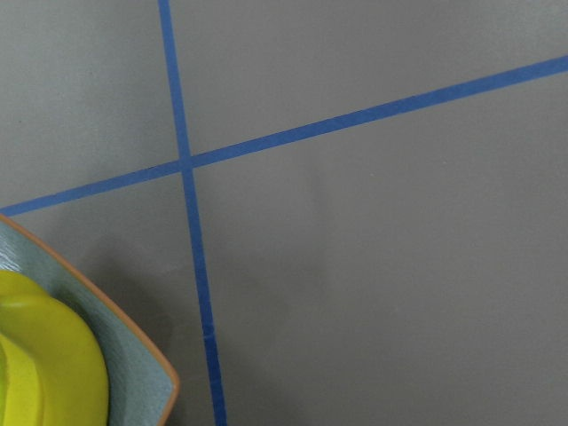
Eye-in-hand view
Query: For my depth test, please say which of point (486, 360) and point (288, 193) is the farther object. Answer in a sentence.
Result: Ranking point (486, 360) and point (288, 193) by depth, the farther comes out as point (288, 193).
Query: For my depth test, please say which of point (46, 67) and point (559, 367) is the farther object. Answer in a sentence.
Result: Ranking point (46, 67) and point (559, 367) by depth, the farther comes out as point (46, 67).
Query: For my depth test, please say which of point (247, 132) and point (458, 253) is the farther object. Answer in a sentence.
Result: Ranking point (247, 132) and point (458, 253) by depth, the farther comes out as point (247, 132).
Query: Estimate the distance that separates point (458, 253) and point (247, 132). (in mm) Answer in a sentence.
Result: As the crow flies, point (458, 253) to point (247, 132) is 177mm.
Query: Calculate the distance from point (486, 360) to point (559, 367). (in mm) Answer in a sentence.
Result: distance from point (486, 360) to point (559, 367) is roughly 41mm
Query: What's the distance from my viewpoint to point (552, 38)? (in mm) Answer in a sentence.
Result: The camera sees point (552, 38) at a depth of 268mm.
